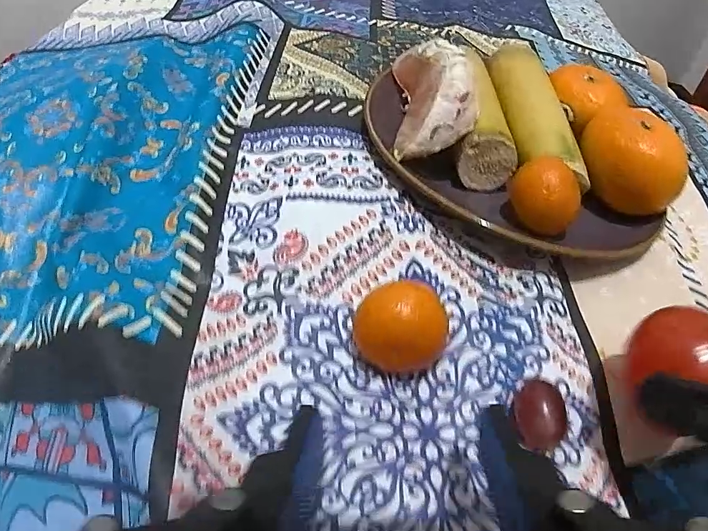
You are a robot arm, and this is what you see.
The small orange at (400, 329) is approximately 3.4 cm in width.
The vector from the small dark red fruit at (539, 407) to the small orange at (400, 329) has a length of 5.8 cm.
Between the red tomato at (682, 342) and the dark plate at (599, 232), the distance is 10.9 cm.
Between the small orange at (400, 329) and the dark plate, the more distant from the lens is the dark plate.
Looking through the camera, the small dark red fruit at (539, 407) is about 15.2 cm away.
